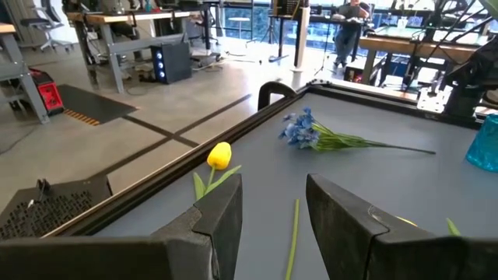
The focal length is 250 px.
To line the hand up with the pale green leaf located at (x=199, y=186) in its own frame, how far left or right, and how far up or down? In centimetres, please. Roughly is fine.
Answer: left by 9 cm / down by 13 cm
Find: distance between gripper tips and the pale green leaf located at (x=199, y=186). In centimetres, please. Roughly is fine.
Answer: approx. 27 cm
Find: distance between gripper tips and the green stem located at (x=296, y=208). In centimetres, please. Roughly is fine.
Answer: approx. 24 cm
